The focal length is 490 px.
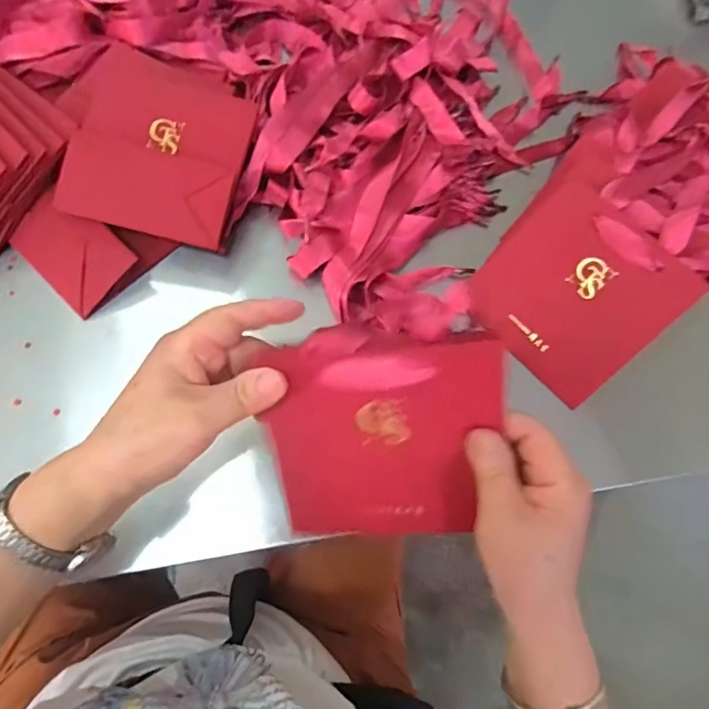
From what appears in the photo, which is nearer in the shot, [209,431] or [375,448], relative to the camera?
[209,431]

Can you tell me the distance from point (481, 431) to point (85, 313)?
0.34 m

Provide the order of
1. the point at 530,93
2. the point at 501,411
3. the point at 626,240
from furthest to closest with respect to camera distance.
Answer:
the point at 530,93 → the point at 626,240 → the point at 501,411

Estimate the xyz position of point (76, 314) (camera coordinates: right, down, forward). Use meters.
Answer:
(-0.239, -0.034, 0.417)

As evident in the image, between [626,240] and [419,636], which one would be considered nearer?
[626,240]

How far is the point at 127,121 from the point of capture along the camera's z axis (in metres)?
0.43

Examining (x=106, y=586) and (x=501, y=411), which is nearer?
(x=501, y=411)

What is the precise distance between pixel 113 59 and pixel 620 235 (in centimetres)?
49.3

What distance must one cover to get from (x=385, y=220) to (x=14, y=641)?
1.690ft

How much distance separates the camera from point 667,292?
386 mm

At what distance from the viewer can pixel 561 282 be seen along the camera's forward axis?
41.2 centimetres

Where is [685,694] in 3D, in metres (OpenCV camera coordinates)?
(0.608, 0.625, 0.894)

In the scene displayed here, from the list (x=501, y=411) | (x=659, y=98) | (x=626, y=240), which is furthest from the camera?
(x=659, y=98)

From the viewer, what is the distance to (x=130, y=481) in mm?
247

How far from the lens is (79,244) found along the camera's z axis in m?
0.42

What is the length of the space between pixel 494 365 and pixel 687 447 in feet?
1.88

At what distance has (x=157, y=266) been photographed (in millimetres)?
438

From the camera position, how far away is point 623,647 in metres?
0.95

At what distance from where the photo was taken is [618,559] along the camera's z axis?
3.166 feet

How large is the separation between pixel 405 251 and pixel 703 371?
50.5 cm

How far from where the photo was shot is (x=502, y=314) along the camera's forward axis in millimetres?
418

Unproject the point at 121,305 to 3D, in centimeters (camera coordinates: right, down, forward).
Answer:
(-20.5, -4.3, 42.9)

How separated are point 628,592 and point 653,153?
34.50 inches
